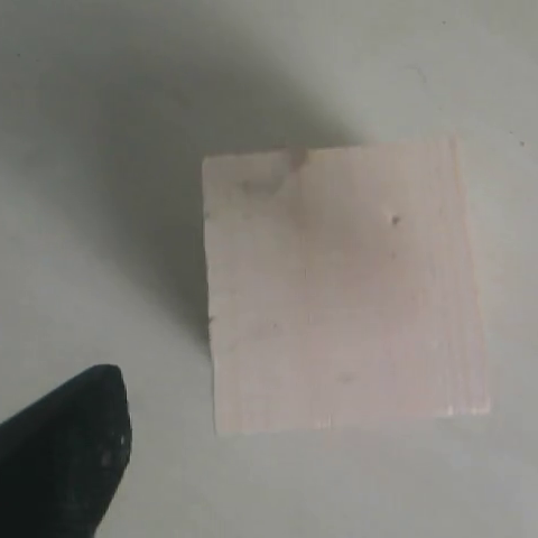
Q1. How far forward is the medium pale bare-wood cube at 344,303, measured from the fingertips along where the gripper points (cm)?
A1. 5.4 cm more.

